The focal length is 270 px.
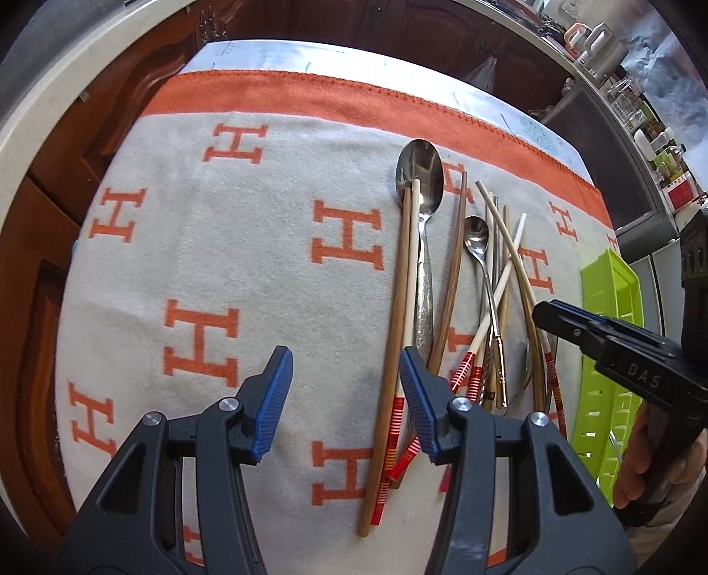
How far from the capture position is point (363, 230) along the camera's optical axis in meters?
0.18

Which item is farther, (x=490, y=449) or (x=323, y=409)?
(x=323, y=409)

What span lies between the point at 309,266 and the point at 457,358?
113 millimetres

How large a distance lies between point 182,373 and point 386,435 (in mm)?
122

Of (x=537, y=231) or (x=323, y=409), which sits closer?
(x=323, y=409)

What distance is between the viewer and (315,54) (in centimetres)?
24.7

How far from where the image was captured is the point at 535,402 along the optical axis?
0.16 meters

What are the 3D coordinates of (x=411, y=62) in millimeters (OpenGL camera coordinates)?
(214, 717, -681)

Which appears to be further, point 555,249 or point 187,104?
point 555,249

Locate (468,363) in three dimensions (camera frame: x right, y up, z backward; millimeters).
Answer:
(76, -53, -151)

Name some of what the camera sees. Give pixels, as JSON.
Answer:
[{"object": "kettle", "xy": [597, 42]}]

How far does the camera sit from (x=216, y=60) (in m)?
0.22

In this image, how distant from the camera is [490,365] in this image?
0.16m

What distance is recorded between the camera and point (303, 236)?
6.57 inches

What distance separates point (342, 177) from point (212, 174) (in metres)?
0.09

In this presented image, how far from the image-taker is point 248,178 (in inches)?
6.75

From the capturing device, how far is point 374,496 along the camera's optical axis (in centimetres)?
12.3

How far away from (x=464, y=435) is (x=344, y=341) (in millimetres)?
98
